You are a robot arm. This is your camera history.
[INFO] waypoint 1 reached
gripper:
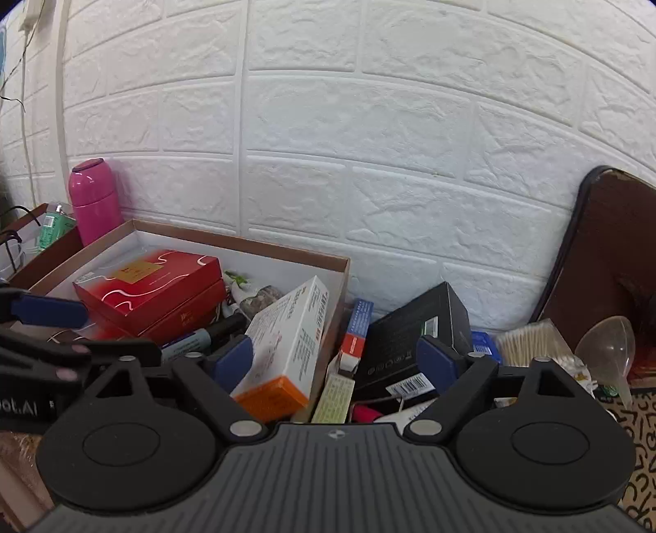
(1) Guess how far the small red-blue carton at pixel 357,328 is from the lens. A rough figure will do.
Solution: around 280 mm
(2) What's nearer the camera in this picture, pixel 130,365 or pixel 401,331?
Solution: pixel 130,365
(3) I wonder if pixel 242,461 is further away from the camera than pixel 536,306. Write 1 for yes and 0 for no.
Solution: 0
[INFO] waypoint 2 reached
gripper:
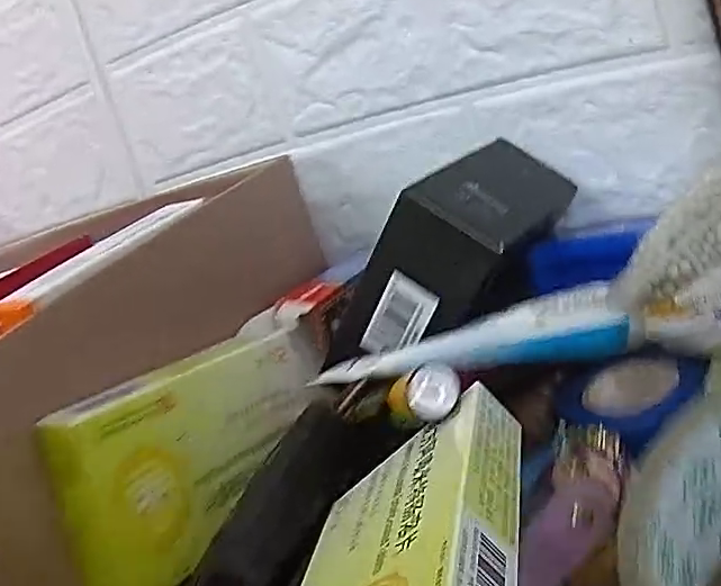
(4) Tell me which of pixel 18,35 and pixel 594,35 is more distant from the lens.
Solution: pixel 18,35
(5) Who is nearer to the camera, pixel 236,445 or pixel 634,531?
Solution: pixel 634,531
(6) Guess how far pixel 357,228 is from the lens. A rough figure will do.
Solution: around 442 mm
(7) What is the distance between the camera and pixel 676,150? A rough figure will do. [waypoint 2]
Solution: around 357 mm
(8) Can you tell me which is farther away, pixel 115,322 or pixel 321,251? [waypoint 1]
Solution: pixel 321,251
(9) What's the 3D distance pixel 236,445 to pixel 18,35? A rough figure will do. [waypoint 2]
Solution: around 325 mm
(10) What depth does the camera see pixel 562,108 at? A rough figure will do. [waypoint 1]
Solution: around 184 mm
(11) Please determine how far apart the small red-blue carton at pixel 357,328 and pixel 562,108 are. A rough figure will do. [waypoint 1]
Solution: around 278 mm
